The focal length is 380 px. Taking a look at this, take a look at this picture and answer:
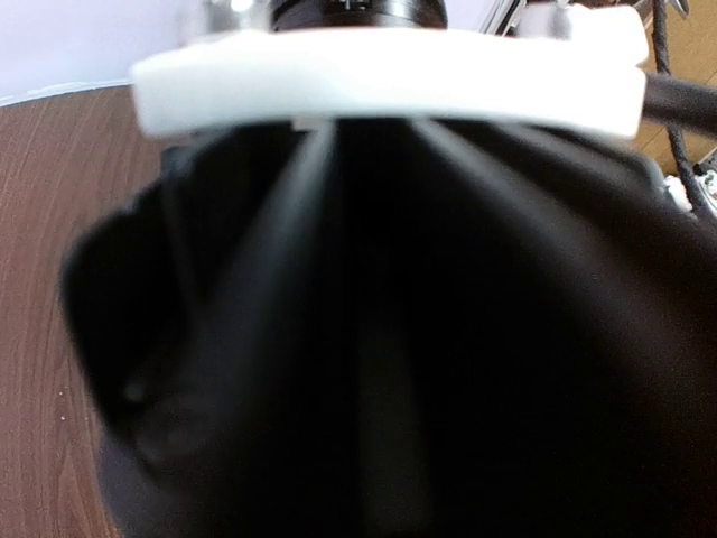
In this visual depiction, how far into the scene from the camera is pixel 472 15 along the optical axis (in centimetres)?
50.5

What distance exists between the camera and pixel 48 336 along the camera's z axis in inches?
10.31

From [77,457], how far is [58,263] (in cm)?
19.0

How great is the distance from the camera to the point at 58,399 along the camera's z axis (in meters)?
0.243

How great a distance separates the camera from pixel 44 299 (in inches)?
10.78

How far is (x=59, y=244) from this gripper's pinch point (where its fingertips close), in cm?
39.2

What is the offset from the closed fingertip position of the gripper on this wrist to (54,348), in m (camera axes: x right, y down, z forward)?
(-0.288, 0.009, 0.167)

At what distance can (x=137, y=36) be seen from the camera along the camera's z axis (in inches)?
15.98

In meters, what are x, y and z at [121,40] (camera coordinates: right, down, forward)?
(-0.368, -0.357, 0.401)

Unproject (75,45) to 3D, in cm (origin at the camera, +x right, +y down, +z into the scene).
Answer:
(-44.1, -35.4, 37.3)

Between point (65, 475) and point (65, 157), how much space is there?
0.360 meters

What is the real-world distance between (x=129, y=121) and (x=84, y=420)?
0.363 meters

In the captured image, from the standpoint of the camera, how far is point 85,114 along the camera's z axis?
0.380 m

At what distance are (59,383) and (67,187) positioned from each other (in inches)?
8.86

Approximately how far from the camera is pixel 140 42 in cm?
41.6

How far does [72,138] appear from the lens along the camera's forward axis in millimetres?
358

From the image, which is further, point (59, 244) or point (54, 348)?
point (59, 244)

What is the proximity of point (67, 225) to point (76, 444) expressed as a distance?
0.224m

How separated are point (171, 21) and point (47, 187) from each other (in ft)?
0.968

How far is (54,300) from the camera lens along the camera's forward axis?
0.277m

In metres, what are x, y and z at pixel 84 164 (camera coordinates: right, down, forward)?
(-0.338, -0.139, 0.348)
